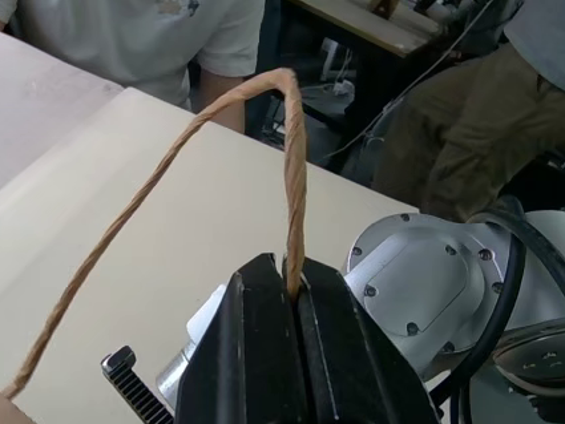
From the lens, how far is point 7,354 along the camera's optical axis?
0.279m

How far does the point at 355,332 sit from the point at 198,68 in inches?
37.83

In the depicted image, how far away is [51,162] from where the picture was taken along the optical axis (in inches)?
17.50

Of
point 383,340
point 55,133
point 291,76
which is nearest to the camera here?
point 383,340

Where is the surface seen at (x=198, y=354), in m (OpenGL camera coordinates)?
(-0.011, -0.019, -0.069)

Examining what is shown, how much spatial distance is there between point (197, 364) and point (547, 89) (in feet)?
4.260

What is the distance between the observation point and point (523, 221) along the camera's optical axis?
0.223 m

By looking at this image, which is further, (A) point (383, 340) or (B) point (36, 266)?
(B) point (36, 266)

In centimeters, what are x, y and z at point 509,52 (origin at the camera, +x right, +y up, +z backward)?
(50.5, 35.5, -124.3)

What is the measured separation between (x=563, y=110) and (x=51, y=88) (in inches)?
42.26

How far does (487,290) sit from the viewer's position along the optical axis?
220mm

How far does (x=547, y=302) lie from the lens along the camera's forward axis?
218 mm

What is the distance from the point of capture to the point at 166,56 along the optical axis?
34.47 inches

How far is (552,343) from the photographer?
8.70 inches

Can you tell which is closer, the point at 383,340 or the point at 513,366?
the point at 383,340

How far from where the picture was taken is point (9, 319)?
0.298 meters

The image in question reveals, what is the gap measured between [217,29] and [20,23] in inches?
12.06

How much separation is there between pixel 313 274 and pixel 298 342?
1.5 centimetres

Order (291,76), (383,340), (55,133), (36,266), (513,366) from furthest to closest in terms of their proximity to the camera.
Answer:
(55,133)
(36,266)
(513,366)
(291,76)
(383,340)

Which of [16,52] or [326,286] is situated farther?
[16,52]

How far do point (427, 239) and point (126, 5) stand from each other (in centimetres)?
71.7

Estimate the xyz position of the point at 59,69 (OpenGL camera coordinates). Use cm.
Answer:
(-25.8, 16.5, -59.9)

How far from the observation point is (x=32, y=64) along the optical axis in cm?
58.5
